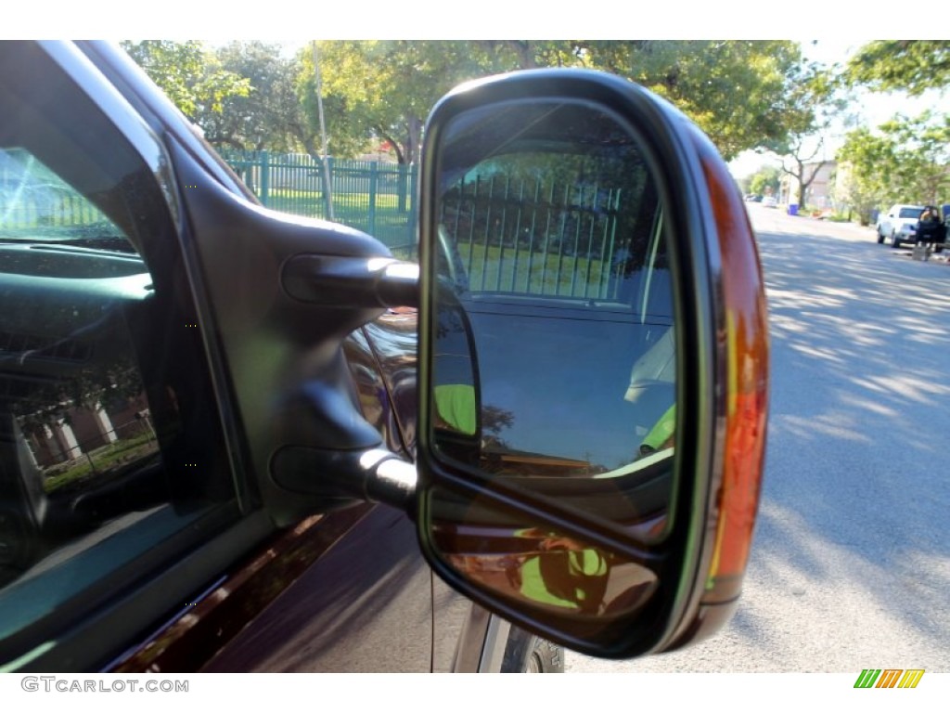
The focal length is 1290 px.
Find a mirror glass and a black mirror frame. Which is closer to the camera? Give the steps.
Mirror glass: pixel (554, 312), depth ≈ 90.7 cm
Black mirror frame: pixel (694, 373), depth ≈ 71.6 cm
Depths: 71.6 < 90.7
Answer: black mirror frame
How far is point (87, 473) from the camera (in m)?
0.895
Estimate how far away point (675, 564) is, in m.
0.742
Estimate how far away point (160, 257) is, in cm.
89.3
